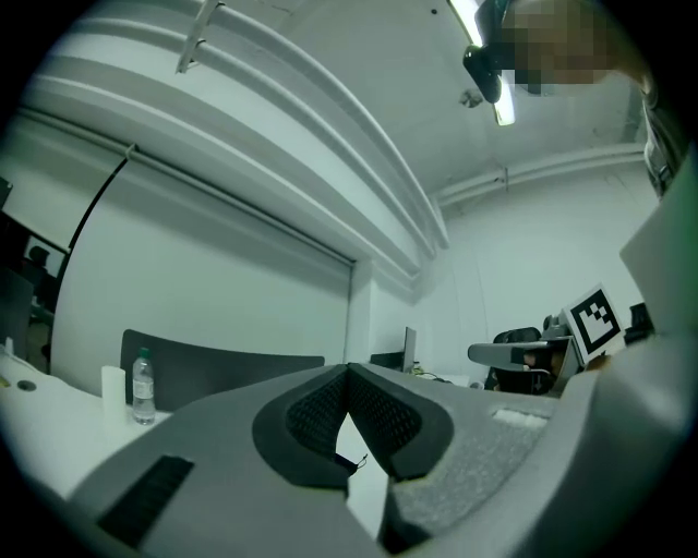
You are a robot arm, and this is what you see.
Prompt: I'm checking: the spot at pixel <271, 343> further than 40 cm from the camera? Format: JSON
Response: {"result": true}

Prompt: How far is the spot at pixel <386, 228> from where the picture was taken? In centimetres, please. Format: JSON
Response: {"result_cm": 146.8}

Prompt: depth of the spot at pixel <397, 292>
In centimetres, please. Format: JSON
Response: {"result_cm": 170.7}

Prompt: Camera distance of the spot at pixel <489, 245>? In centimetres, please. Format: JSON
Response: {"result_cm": 161.7}

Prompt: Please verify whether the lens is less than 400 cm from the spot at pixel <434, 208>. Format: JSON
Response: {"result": true}

